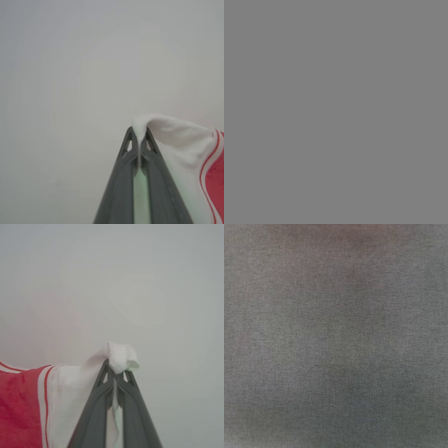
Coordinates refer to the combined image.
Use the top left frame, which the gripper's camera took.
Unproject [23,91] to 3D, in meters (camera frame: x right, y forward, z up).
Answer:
(-0.180, 0.347, 0.042)

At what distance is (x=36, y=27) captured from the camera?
343 mm

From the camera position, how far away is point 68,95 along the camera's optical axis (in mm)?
352

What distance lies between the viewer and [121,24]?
34.4 centimetres

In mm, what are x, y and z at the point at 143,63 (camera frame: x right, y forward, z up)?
(74, 351, 114)

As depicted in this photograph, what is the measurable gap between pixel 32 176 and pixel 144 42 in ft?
1.240

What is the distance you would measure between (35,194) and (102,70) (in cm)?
29.3

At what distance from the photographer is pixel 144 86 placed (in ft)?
1.163

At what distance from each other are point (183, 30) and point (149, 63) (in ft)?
0.384

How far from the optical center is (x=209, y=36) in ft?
1.096

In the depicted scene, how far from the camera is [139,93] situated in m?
0.355

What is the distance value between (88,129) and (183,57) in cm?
27.8

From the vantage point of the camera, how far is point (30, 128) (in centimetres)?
35.2

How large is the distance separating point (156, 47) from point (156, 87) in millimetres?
96

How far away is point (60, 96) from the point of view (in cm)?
35.1

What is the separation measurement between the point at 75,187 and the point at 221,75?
1.428ft

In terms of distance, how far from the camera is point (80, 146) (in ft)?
1.149

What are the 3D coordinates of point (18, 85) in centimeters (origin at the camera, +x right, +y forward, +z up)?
(-18.8, 34.6, 5.5)
